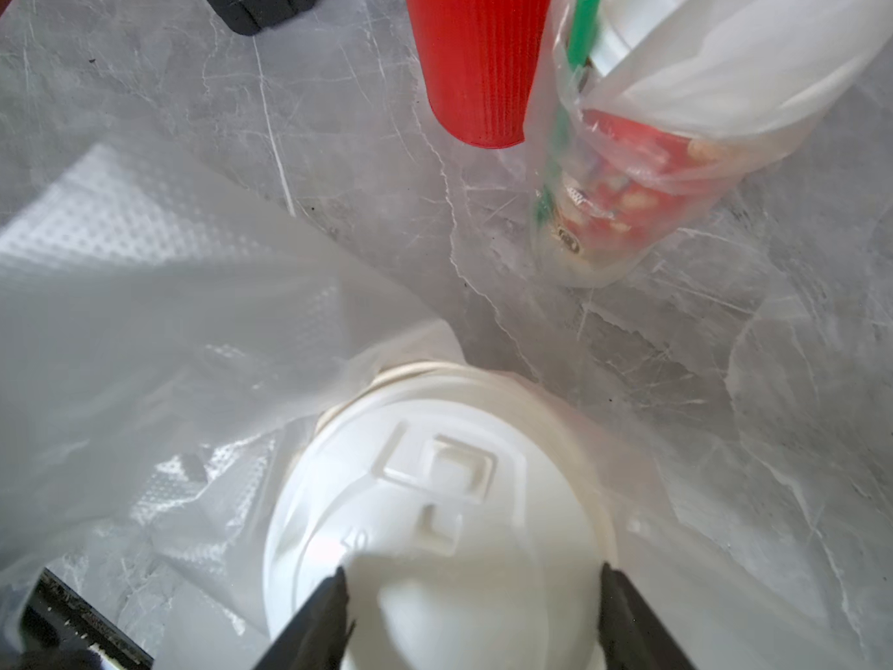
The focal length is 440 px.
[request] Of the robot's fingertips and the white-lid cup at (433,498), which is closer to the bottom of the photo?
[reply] The robot's fingertips.
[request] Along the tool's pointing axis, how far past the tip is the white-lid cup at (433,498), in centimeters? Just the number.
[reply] 0.6
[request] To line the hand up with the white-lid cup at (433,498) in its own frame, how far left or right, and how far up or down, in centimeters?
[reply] 0.6 left / 2.3 up
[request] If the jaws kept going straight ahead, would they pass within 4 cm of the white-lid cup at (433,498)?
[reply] Yes.
